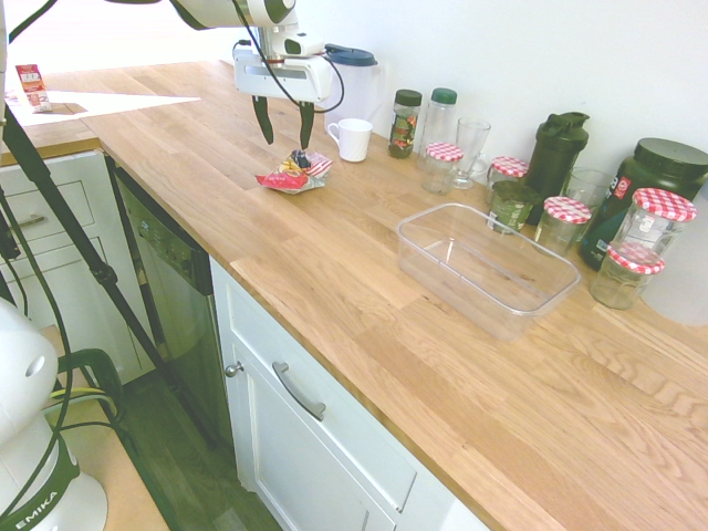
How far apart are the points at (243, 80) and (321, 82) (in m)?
0.17
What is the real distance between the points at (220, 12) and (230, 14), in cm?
1.5
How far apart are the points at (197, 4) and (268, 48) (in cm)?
13.7
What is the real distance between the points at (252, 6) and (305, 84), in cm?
16.6
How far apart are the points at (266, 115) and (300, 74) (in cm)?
13.0
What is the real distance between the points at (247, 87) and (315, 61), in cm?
16.8
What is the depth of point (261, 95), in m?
0.84
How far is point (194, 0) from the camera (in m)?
0.63
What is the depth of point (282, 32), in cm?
73.1
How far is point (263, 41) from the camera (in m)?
0.74
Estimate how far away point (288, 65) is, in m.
0.77
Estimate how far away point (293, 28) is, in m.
0.74
